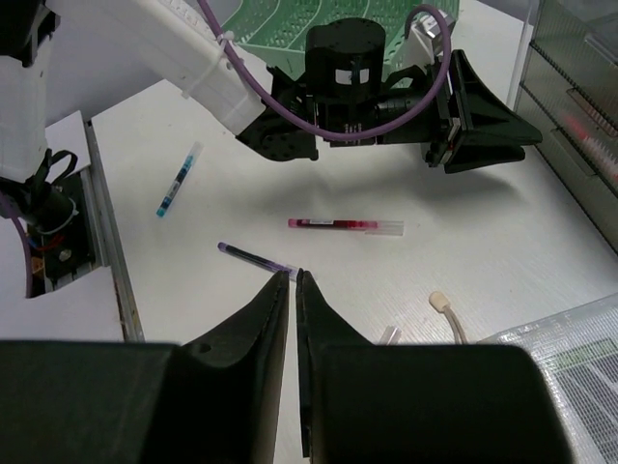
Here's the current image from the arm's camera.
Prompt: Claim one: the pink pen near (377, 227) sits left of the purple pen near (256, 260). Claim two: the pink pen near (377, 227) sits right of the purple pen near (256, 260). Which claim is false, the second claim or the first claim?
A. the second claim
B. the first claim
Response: B

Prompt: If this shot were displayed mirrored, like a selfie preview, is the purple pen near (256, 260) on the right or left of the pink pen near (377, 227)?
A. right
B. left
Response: A

